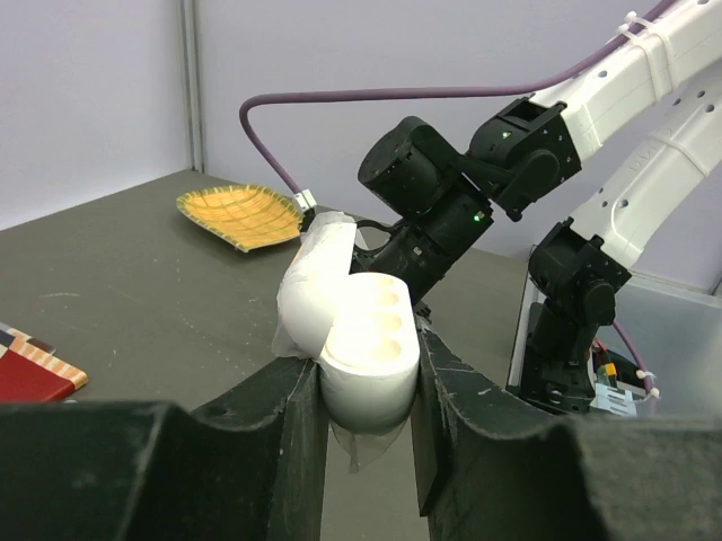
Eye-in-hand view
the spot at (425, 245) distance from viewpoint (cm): 37.8
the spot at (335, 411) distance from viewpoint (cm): 10.3
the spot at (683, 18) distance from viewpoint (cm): 32.8
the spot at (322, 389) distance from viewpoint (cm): 10.3
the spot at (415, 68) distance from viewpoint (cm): 72.9
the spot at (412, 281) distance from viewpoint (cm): 38.4
